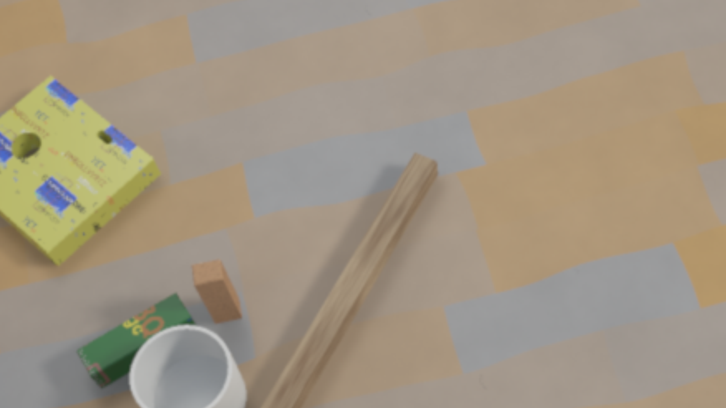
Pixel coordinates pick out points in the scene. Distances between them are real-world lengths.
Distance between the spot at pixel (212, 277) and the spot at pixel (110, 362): 3.2 inches
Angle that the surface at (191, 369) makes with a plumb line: 90 deg
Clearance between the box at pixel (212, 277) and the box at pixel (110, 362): 0.4 inches
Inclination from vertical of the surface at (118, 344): 90 deg
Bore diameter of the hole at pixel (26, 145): 0.8 inches
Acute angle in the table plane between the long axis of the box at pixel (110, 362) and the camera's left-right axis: 31 deg
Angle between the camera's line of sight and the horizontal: 58 deg
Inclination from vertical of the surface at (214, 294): 0 deg
